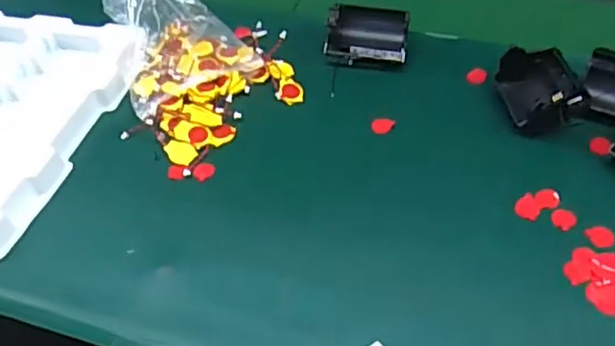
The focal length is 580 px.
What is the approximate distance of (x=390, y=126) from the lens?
46.9cm

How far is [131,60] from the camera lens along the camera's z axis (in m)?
0.514

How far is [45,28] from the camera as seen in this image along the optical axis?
0.559m

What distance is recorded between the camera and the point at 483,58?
51.5 centimetres

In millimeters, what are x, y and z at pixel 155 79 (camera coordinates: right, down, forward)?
(-129, -79, 503)

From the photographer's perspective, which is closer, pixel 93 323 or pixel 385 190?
pixel 93 323

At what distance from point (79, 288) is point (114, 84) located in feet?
0.636

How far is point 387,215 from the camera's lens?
0.405 meters

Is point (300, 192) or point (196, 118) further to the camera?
point (196, 118)

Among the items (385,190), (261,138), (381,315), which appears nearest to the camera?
(381,315)

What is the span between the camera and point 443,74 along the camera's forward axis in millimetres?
513

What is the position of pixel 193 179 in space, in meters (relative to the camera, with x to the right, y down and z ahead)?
(-0.087, 0.005, 0.448)

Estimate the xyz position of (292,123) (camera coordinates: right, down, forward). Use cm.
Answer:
(-1.2, -4.0, 47.9)

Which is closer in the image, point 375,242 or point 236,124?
point 375,242

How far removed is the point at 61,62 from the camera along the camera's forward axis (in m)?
0.552

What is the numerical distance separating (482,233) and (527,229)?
33 mm

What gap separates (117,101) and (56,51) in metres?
0.096

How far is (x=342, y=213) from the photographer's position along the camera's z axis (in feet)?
1.353

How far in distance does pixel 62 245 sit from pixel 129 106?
0.140m

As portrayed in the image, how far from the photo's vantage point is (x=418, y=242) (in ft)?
1.278

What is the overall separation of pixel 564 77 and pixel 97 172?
1.231ft

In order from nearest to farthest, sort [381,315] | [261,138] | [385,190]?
[381,315] < [385,190] < [261,138]

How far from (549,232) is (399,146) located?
127mm
